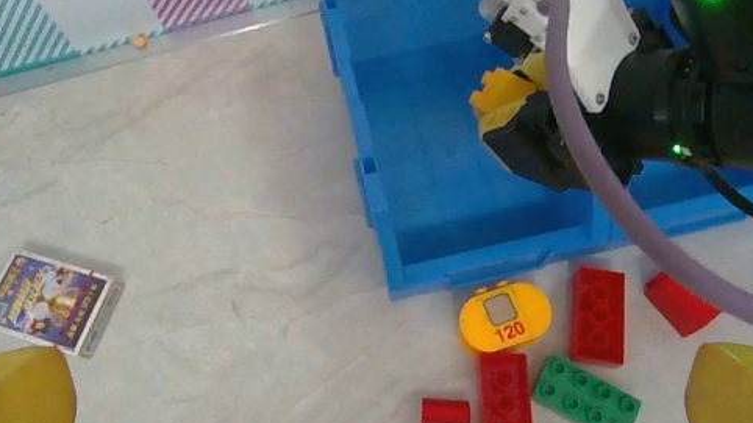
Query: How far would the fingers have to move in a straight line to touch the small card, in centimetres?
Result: 44.4
